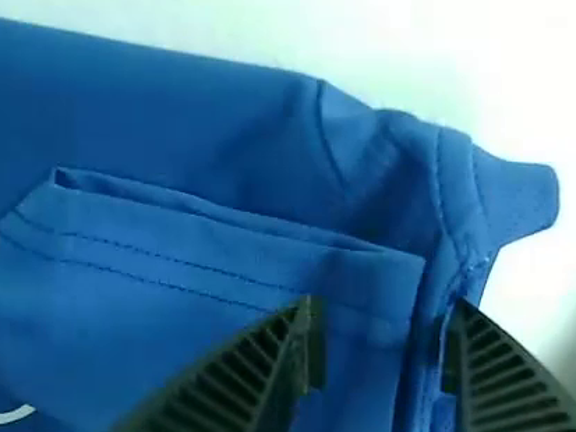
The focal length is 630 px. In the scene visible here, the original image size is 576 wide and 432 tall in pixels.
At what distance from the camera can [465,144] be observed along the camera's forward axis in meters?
0.129

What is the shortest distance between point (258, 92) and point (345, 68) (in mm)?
25

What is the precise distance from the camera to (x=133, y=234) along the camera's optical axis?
5.83 inches

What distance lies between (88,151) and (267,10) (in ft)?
0.173

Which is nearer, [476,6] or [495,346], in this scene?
[495,346]

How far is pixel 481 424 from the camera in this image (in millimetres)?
89

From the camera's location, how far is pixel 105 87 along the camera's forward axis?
0.145 m

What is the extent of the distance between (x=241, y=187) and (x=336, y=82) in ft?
0.115

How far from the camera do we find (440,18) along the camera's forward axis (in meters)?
0.149

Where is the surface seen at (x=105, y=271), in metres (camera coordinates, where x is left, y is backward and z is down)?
(0.041, -0.149, 0.013)

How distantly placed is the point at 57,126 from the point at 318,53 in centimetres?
6.2

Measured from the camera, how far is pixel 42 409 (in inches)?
6.22

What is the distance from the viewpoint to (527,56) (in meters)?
0.149

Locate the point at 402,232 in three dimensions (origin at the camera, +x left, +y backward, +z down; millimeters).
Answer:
(-25, -134, 3)

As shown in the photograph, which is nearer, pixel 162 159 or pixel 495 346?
pixel 495 346

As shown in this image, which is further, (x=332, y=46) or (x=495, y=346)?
(x=332, y=46)

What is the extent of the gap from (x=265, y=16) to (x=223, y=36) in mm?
11

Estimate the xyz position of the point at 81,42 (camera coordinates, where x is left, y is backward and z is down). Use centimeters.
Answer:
(4.5, -14.6, -3.8)

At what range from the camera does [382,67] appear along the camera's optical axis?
0.499 ft

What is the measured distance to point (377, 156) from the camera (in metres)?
0.136

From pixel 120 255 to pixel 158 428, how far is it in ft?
0.207
